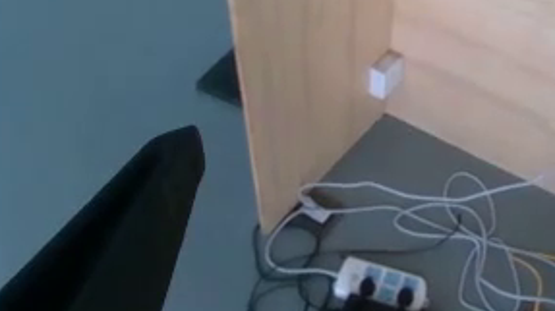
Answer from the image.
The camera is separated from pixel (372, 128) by 5.1 ft.
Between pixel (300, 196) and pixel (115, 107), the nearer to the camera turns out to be pixel (300, 196).
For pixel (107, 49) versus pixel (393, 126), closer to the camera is pixel (393, 126).
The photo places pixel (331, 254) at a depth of 4.5 ft.
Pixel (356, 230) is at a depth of 4.5 ft.
